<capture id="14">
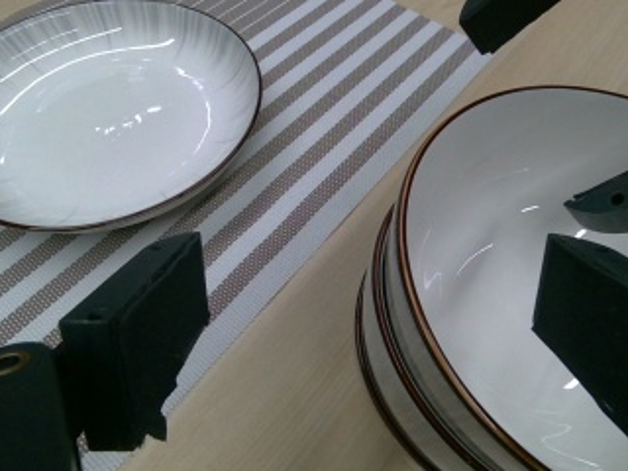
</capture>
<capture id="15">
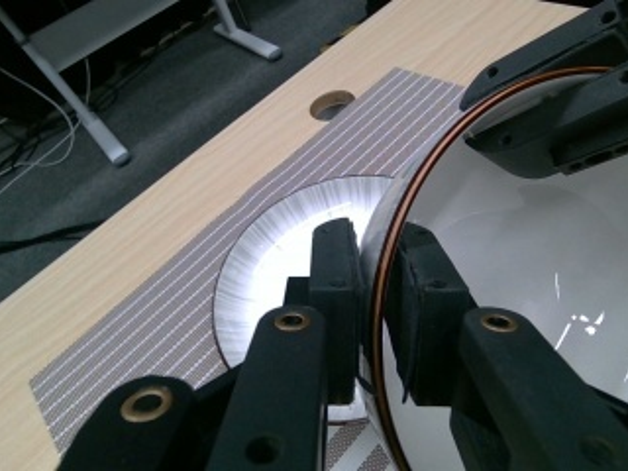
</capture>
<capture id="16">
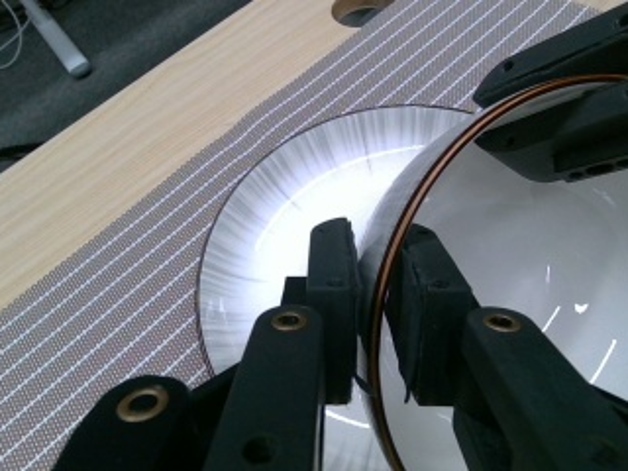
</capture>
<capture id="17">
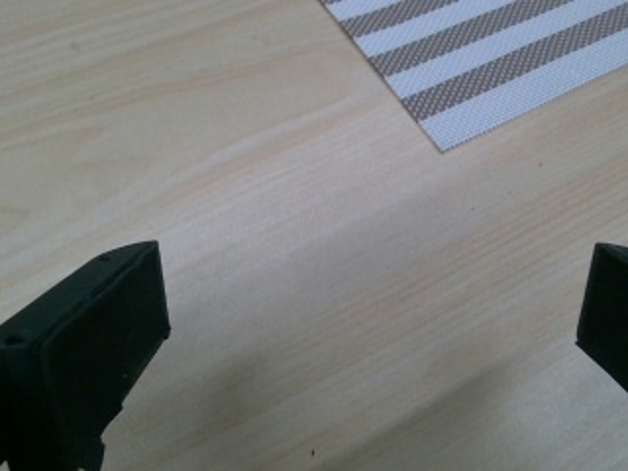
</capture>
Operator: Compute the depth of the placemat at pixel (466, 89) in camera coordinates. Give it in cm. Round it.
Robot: Maybe 15 cm.
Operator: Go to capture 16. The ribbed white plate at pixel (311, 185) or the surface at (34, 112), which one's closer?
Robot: The ribbed white plate at pixel (311, 185) is nearer.
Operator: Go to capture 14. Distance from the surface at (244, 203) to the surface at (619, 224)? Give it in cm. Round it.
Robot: About 19 cm, straight-line.
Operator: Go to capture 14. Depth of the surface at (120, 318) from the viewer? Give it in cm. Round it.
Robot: Close to 7 cm.
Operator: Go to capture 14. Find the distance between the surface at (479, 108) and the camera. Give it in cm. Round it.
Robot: Looks like 12 cm.
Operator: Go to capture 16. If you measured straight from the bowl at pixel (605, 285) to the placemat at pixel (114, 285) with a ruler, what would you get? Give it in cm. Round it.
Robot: The distance is about 23 cm.
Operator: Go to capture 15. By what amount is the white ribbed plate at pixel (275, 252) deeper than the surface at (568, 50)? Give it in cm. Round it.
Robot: It's 23 cm deeper.
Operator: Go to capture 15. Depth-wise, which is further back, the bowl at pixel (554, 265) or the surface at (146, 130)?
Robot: The surface at (146, 130) sits farther back.
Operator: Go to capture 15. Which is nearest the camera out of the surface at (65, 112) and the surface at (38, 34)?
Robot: That would be the surface at (38, 34).
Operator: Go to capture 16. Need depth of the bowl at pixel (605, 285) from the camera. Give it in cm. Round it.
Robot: I'd say 12 cm.
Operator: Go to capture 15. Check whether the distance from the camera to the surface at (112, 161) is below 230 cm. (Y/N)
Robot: Y.
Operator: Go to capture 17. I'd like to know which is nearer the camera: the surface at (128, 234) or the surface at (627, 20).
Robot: That's the surface at (128, 234).
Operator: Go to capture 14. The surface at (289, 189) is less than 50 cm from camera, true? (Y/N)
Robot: Y.
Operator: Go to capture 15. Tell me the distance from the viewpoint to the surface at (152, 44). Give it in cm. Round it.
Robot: About 211 cm.
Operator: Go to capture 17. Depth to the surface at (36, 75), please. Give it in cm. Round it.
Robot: The camera is 16 cm from the surface at (36, 75).
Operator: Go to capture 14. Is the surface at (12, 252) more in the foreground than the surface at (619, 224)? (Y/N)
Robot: N.
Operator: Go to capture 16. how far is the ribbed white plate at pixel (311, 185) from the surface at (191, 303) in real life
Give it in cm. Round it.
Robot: About 9 cm, straight-line.
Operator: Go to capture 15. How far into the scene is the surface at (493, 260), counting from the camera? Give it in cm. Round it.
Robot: Close to 14 cm.
